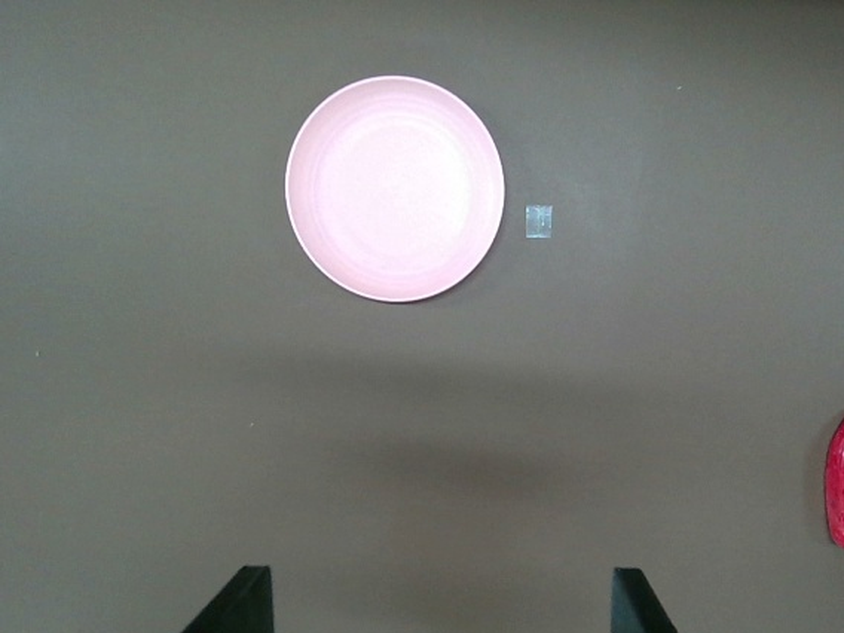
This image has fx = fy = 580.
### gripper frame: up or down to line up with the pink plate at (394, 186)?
up

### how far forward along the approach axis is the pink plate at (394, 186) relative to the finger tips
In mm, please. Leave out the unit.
392

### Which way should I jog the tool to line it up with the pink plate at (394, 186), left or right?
left

